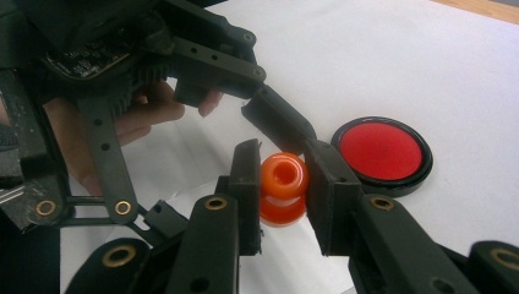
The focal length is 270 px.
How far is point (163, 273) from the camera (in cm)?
6.1
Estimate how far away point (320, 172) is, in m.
0.082
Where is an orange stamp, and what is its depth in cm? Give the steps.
Location: (282, 184)
Edge pixels: (283, 226), (285, 152)
Span in pixels = √((285 − 283)² + (226 − 152)²) = 74 px
Physical span ≈ 2.6 cm
Depth = focal length × physical span ÷ span in pixels = 270 × 2.6 ÷ 74 = 9.5 cm
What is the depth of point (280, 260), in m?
0.160
